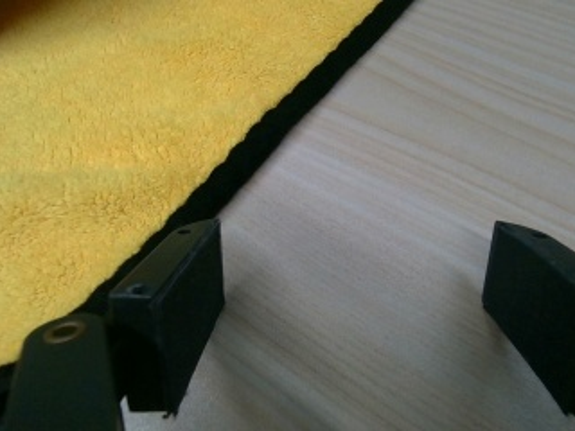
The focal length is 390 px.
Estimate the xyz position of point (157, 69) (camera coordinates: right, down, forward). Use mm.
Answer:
(-50, -57, 156)

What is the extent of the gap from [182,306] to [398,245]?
0.066m

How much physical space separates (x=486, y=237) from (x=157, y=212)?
98 mm

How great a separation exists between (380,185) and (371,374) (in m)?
0.057

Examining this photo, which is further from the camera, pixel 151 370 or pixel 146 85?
pixel 146 85

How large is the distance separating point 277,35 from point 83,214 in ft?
0.336

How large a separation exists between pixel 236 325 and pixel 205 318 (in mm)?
24

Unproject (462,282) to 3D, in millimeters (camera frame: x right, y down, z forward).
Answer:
(49, 19, 105)

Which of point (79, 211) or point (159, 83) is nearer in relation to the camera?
point (79, 211)

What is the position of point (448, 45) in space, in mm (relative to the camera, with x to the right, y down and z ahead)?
(66, -69, 154)

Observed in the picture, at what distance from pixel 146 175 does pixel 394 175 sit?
8.0 cm

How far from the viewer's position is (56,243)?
0.118m

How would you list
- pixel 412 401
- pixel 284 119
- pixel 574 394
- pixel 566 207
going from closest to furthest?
pixel 574 394, pixel 412 401, pixel 566 207, pixel 284 119

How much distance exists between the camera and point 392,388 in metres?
0.093

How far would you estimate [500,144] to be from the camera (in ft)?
0.417

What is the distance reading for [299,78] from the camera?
14.8 centimetres

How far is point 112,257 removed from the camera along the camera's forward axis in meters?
0.114

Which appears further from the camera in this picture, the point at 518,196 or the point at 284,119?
the point at 284,119

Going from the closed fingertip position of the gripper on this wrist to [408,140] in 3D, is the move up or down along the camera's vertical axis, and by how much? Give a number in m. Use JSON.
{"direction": "up", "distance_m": 0.032}

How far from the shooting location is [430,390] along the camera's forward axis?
9.2 cm

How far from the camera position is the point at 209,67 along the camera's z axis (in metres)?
0.155

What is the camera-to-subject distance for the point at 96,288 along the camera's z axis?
4.32 inches

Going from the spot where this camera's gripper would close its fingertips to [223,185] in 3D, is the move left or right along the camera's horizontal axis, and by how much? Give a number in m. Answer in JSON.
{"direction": "left", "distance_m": 0.037}

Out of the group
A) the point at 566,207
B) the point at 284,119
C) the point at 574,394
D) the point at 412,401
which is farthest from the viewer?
the point at 284,119

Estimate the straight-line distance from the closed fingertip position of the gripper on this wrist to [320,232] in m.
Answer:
0.008

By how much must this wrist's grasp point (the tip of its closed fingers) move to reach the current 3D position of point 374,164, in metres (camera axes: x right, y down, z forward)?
(0.012, -0.023, 0.015)

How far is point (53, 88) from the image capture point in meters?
0.154
